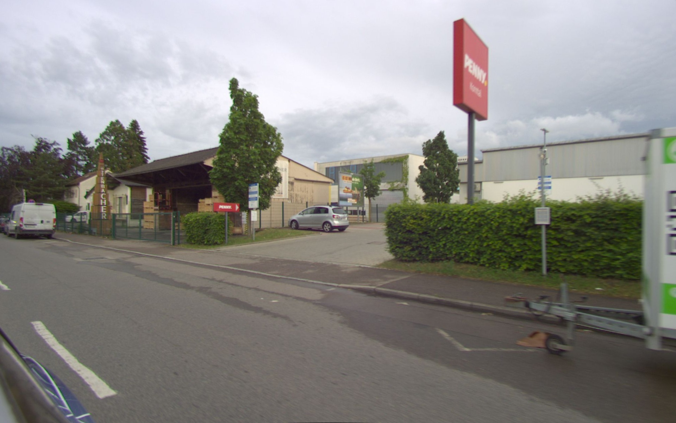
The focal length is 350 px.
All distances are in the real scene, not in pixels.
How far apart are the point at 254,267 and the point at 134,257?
7.34m

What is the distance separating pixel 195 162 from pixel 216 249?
42.4ft

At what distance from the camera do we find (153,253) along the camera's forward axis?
16254mm

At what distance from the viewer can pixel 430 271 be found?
9.00m

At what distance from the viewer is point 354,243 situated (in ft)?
53.3

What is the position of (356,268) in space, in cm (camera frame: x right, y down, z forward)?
(69, 165, 1030)

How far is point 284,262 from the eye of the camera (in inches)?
474

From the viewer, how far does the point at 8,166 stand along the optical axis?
2503 inches

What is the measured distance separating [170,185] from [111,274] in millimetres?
28528

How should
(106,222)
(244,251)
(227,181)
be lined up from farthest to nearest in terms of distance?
(106,222) → (227,181) → (244,251)

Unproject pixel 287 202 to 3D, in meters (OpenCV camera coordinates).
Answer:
(-3.93, -0.68, 30.75)

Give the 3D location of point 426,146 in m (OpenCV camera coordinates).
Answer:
(11.56, -7.65, 43.28)

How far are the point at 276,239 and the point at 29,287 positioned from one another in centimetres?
1152

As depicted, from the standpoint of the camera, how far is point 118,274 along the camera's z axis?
10.1m

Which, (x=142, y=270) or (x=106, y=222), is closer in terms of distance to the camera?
(x=142, y=270)

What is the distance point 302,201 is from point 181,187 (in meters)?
12.6

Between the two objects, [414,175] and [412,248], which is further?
[414,175]

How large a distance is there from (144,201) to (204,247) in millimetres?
30115

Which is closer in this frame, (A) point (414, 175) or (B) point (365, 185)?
(B) point (365, 185)

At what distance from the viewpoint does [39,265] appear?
11.9 metres

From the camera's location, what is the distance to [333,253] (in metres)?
13.6

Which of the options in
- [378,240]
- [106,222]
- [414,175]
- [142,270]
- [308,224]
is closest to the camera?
[142,270]

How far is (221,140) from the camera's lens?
1797 cm
